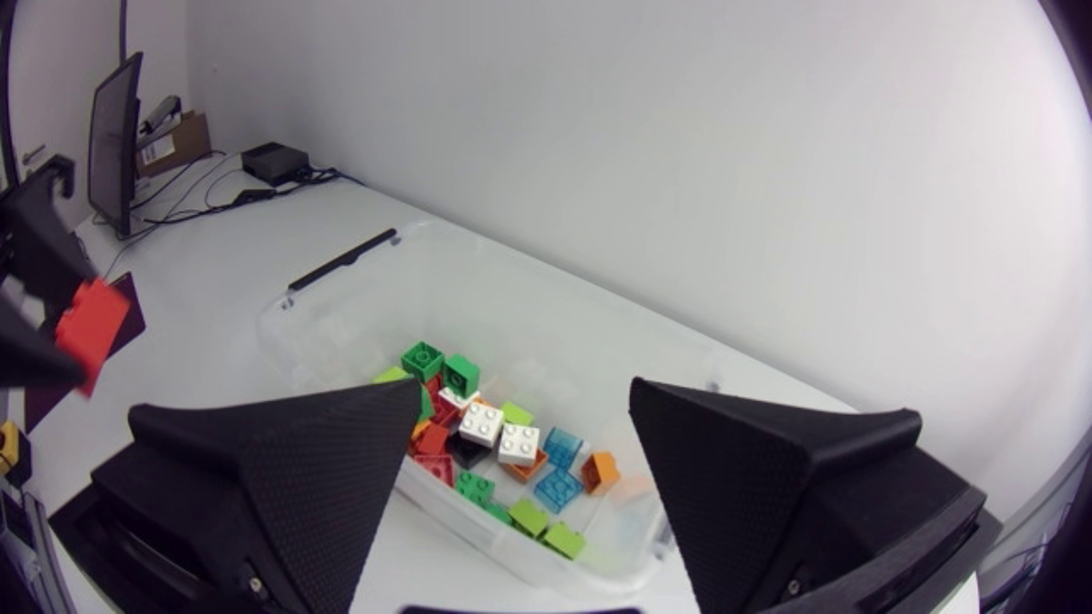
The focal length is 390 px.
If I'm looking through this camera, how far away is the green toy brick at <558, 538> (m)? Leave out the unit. 0.257
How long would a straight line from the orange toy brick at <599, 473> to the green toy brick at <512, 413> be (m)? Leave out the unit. 0.099
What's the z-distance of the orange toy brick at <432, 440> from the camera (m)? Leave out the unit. 0.316
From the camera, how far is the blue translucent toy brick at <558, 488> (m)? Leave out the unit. 0.306
